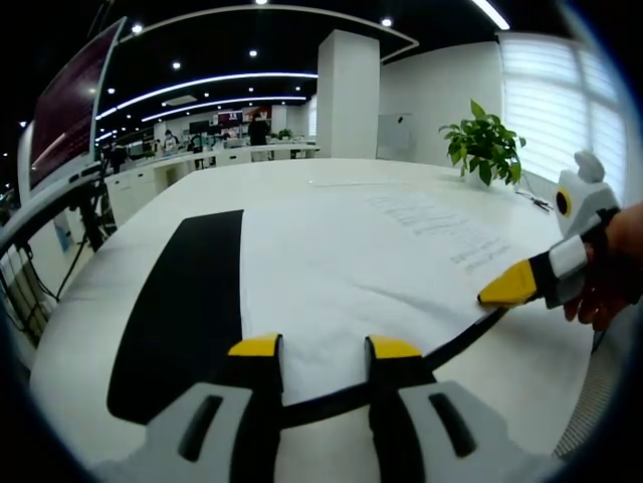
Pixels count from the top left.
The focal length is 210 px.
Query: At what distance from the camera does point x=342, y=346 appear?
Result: 115 millimeters
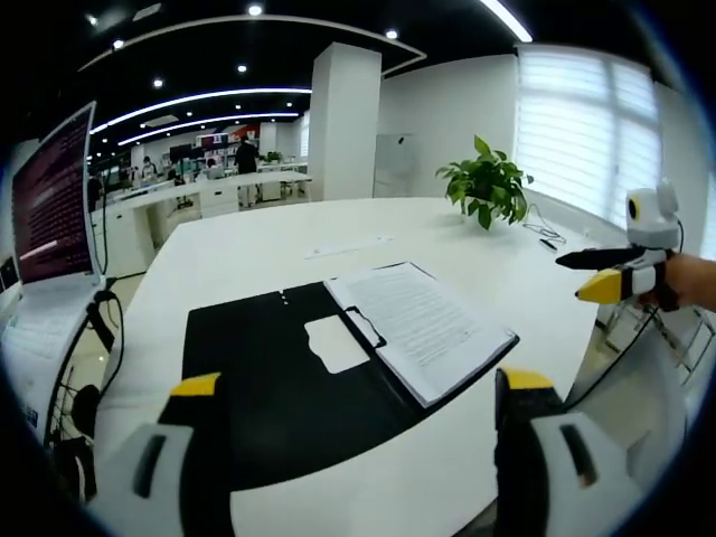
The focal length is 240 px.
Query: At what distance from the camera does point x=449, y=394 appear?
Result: 242 millimeters
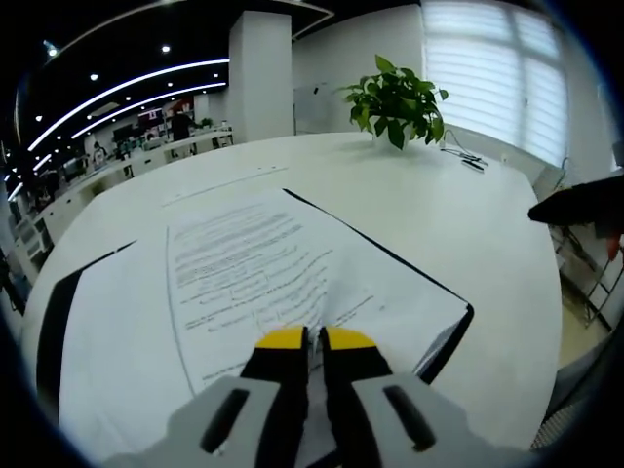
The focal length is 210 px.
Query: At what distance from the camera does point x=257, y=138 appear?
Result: 2442 millimeters
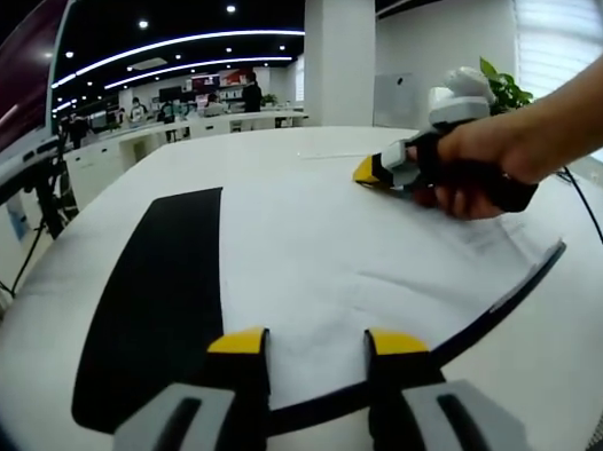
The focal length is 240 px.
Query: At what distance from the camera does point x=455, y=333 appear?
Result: 106 millimeters
